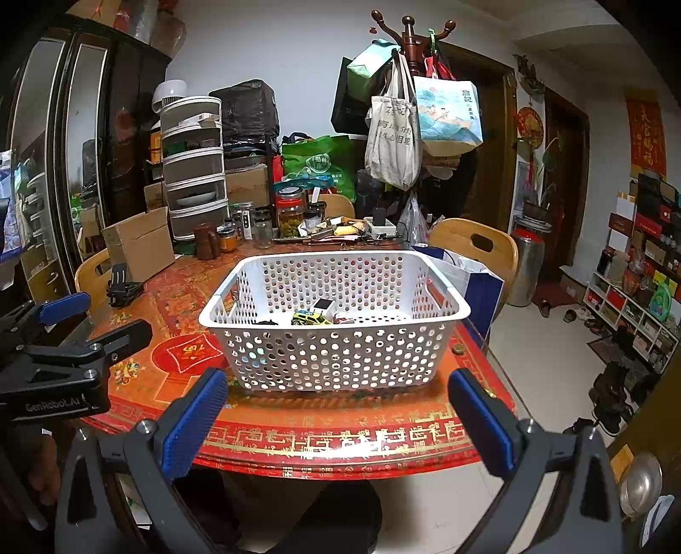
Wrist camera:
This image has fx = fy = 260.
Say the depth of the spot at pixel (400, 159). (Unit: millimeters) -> 948
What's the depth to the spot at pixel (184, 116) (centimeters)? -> 65.2
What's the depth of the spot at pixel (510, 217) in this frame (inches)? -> 74.4
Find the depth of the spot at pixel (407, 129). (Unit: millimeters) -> 871
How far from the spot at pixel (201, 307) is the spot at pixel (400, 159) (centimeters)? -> 90.7
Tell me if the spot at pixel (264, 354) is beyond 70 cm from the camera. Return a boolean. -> False
